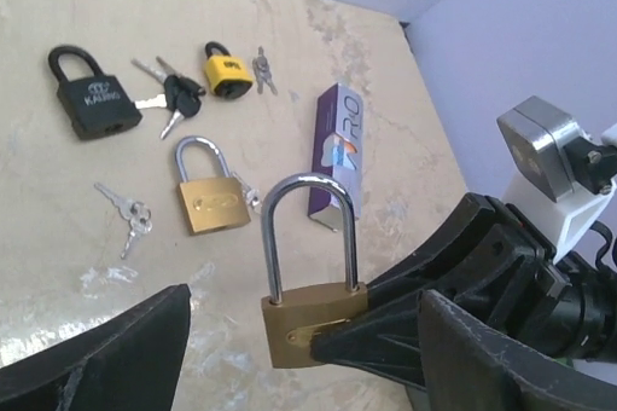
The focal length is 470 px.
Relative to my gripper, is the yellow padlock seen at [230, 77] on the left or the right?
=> left
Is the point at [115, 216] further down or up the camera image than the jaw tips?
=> up
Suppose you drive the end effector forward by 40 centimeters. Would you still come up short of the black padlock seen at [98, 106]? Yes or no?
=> no
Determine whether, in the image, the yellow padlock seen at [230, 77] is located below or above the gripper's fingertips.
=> above
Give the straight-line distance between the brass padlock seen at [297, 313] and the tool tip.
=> about 10.3 centimeters
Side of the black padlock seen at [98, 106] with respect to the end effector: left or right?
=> left
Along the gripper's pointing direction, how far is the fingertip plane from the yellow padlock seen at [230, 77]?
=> about 37.6 centimeters
